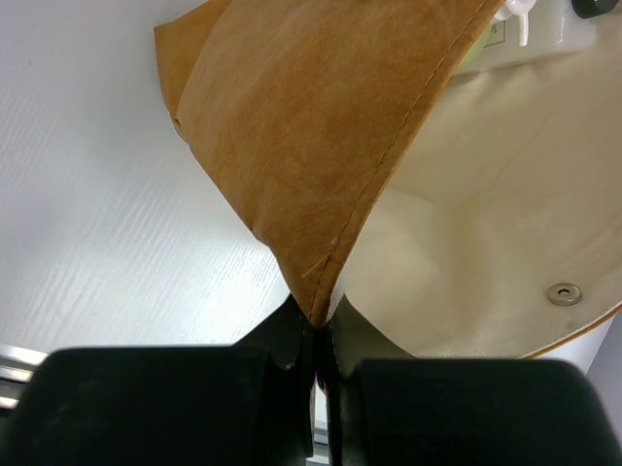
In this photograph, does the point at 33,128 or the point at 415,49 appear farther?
the point at 33,128

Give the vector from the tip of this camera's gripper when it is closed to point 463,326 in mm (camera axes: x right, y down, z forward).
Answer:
(72, 27, 37)

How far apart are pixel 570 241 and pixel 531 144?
3.65 inches

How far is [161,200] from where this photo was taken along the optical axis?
1.053 ft

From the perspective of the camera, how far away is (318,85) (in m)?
0.11

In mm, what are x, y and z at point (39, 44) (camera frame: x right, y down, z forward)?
(-194, -133, 264)

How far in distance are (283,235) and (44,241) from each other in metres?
0.27

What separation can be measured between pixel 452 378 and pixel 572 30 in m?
0.32

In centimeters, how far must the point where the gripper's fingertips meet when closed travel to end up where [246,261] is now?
22.8

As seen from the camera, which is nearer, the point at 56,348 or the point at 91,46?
the point at 91,46

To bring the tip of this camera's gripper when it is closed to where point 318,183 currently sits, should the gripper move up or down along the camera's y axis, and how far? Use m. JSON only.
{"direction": "up", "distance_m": 0.033}

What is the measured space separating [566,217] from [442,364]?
230 millimetres

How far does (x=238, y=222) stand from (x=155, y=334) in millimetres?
126

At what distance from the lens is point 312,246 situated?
0.328 feet

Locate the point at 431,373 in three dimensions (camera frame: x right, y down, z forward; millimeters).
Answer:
(10, 12, 33)

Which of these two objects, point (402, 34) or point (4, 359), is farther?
point (4, 359)

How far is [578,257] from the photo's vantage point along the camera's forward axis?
19.8 centimetres

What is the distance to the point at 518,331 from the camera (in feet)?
0.59

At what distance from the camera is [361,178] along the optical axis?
0.10 m

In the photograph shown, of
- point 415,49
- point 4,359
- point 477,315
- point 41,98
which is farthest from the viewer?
point 4,359

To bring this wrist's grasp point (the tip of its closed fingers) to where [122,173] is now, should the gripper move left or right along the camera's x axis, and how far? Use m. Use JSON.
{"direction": "left", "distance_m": 0.156}

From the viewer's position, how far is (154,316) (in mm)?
340

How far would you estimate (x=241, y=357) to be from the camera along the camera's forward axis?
0.113 ft

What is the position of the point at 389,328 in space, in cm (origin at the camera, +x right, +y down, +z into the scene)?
(3.4, 4.5, 17.9)

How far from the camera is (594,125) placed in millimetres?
244

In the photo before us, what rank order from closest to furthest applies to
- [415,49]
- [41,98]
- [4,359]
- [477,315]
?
[415,49] < [477,315] < [41,98] < [4,359]

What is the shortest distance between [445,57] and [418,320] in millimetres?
130
